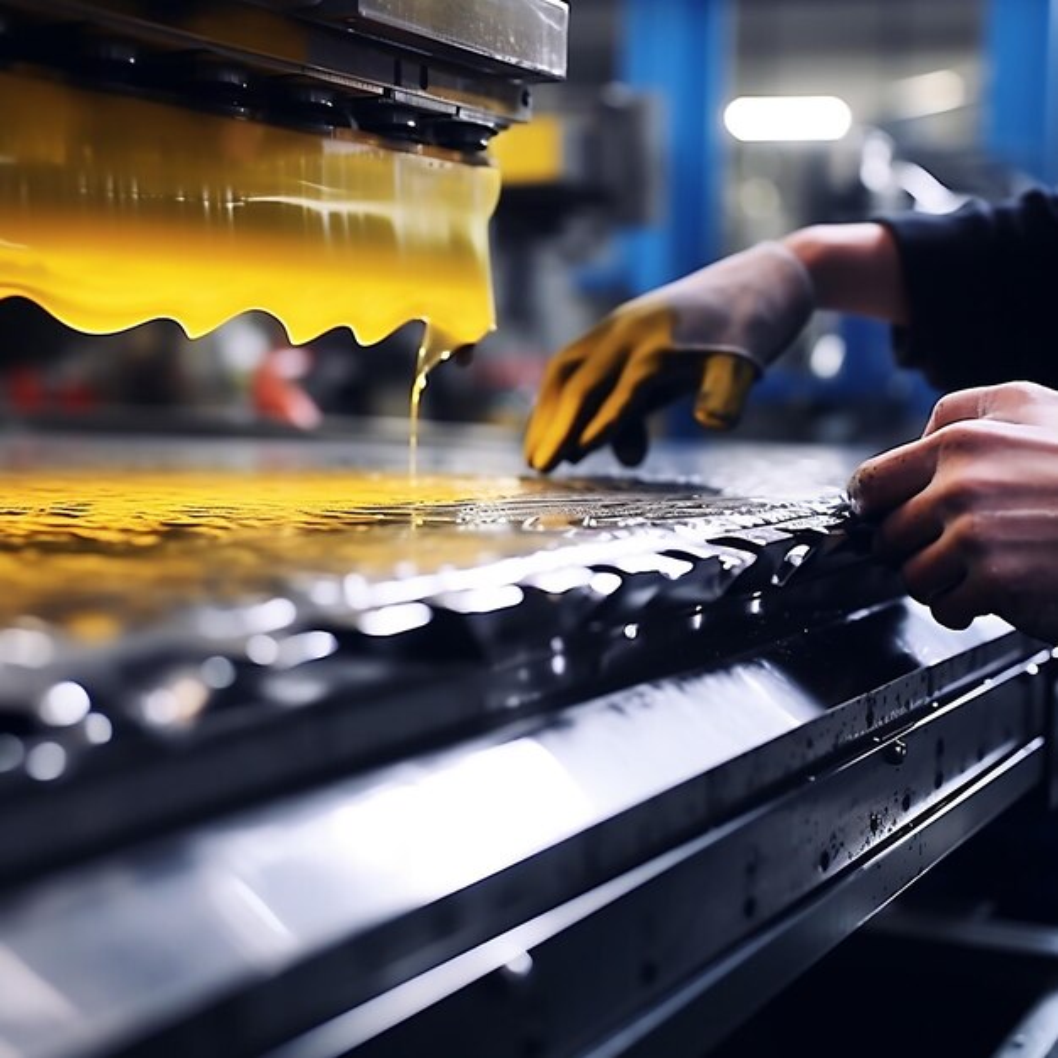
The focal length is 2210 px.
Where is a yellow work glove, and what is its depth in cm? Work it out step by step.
Position in the image: (671, 357)
Endpoints: (526, 445), (807, 272)
Size in pixels = sqrt((807 - 526)^2 + (445 - 272)^2) = 330 px
True size: about 19.0 cm
Depth = focal length * true size / size in pixels = 2210 * 19.0 / 330 = 127.2 cm
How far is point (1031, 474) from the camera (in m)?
0.978
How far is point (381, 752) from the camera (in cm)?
79.9
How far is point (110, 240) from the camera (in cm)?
102.9
